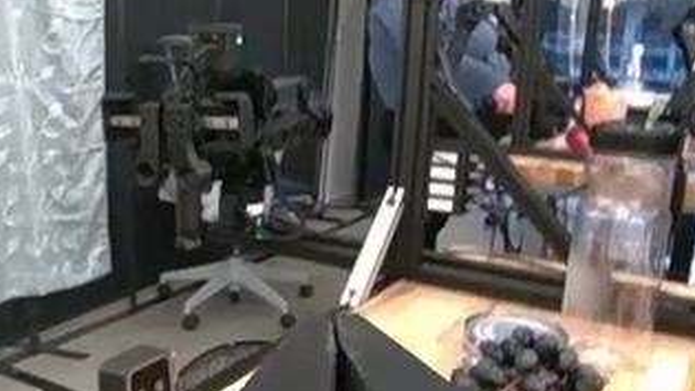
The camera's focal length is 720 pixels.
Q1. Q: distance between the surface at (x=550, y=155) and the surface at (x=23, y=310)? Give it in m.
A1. Straight line: 1.76 m.

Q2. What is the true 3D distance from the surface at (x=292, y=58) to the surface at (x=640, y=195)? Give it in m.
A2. The distance is about 2.83 m.

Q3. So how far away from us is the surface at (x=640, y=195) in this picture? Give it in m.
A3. The depth is 0.60 m.

